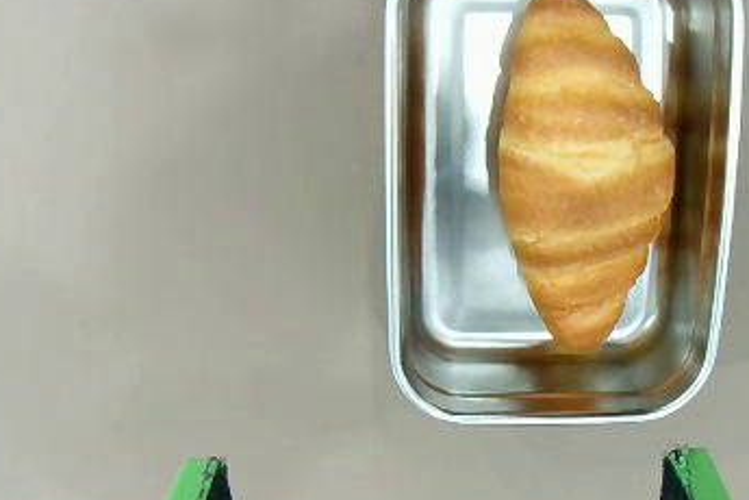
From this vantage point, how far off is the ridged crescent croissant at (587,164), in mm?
about 281mm
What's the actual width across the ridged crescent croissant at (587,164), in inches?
about 3in
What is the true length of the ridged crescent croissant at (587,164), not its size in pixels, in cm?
about 14cm
